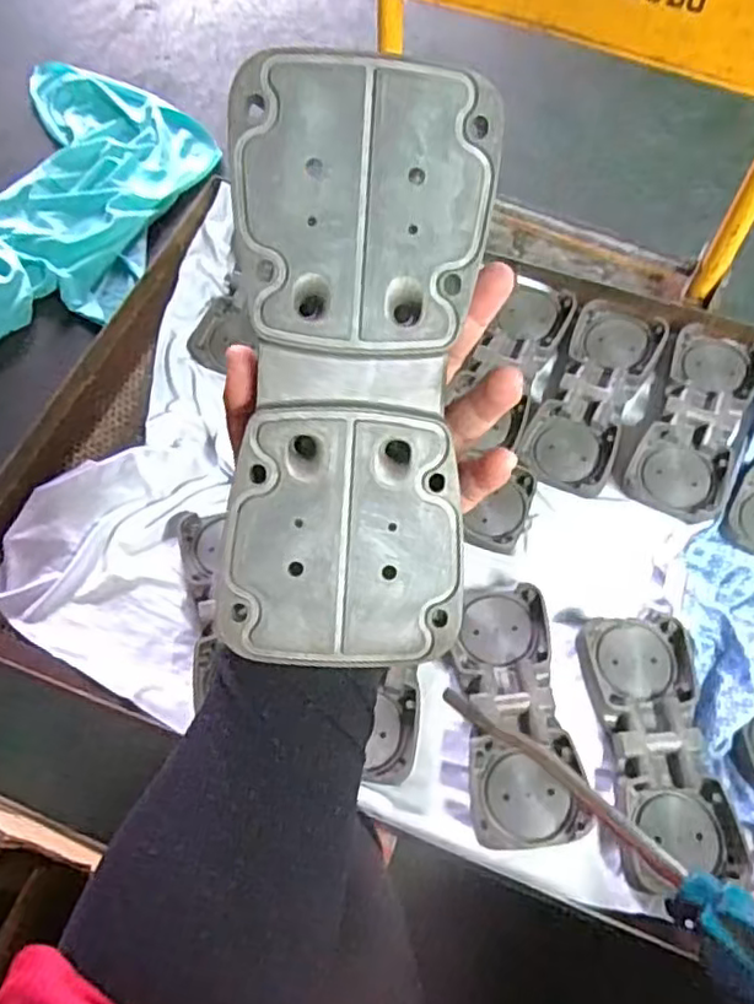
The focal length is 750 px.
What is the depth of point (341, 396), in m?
0.284
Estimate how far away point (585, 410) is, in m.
0.857
